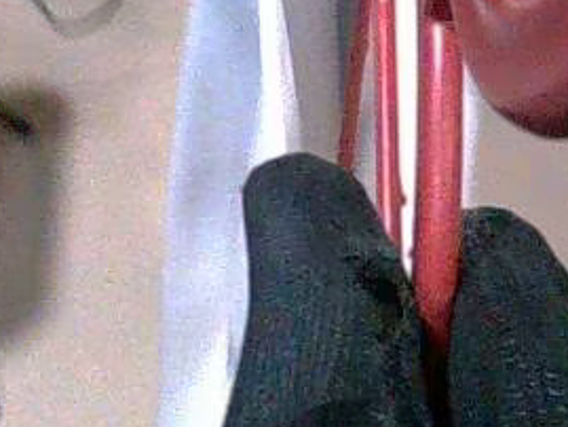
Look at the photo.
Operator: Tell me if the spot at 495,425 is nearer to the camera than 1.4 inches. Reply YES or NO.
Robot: NO
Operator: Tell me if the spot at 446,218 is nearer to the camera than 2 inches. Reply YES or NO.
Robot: NO
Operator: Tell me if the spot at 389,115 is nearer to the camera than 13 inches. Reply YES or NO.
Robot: YES
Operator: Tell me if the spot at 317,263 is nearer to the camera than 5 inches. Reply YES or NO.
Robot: YES
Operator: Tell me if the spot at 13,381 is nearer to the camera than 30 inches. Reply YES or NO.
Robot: NO
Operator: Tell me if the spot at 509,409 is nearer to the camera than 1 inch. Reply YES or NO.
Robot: NO
